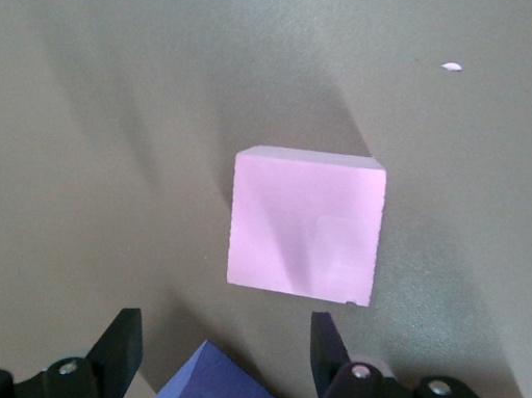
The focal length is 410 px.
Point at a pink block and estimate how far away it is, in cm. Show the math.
Location: (306, 207)
Opposite edges: (232, 216), (378, 232)
Size in pixels = √((378 - 232)² + (232 - 216)²) = 147 px
Physical size ≈ 6.3 cm
Depth = focal length · physical size / size in pixels = 410 · 6.3 / 147 = 17.6 cm
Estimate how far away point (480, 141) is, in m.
0.211
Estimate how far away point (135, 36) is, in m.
0.232
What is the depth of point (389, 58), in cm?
21.2
